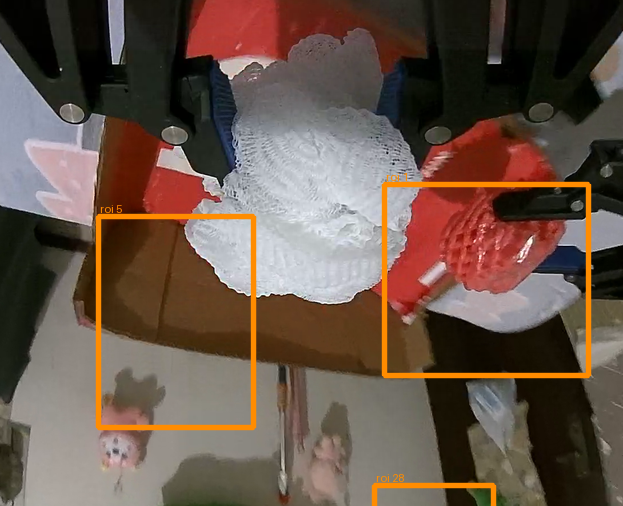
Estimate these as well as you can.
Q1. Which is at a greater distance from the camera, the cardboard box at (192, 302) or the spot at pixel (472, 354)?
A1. the spot at pixel (472, 354)

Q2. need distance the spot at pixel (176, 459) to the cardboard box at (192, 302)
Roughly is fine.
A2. Estimated: 97 centimeters.

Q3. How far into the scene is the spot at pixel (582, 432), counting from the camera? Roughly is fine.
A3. Its depth is about 85 centimeters.

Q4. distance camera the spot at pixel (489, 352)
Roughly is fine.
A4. Its depth is about 138 centimeters.

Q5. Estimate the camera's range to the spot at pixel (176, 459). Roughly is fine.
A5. Around 96 centimeters.

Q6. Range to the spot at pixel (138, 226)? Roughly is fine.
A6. Maybe 32 centimeters.

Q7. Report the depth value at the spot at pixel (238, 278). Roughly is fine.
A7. About 11 centimeters.

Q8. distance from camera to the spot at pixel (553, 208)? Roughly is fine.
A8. Around 15 centimeters.

